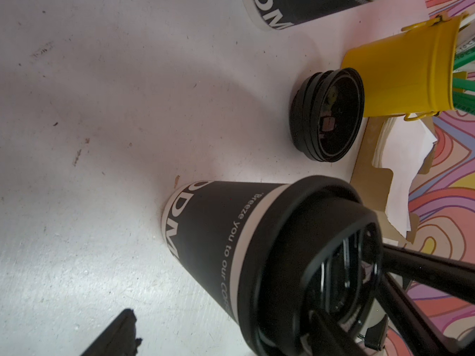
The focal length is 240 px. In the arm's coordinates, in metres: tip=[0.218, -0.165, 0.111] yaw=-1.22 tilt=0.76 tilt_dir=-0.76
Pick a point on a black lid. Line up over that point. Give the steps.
Black lid: pixel (285, 260)
Where the gripper would land: (131, 247)
Error right in the image ≈ 0.023 m
Error up in the image ≈ 0.022 m (as if seen from straight overhead; perspective puts the point's pixel below the landing spot)
Image right, in the arm's axes = (cos(yaw), sin(yaw)) = (cos(-1.22), sin(-1.22)) = (0.344, -0.939)
Image up, in the arm's axes = (-sin(yaw), cos(yaw)) = (0.939, 0.344)
Move = error right · image right + error up · image up = 0.023 · (0.344, -0.939) + 0.022 · (0.939, 0.344) = (0.029, -0.014) m
New position = tip + move = (0.218, -0.165) + (0.029, -0.014) = (0.247, -0.179) m
Length of the move = √(0.029² + (-0.014)²) = 0.032 m
Lined up to begin with (within 0.02 m)? 0.032 ≥ 0.02, so no
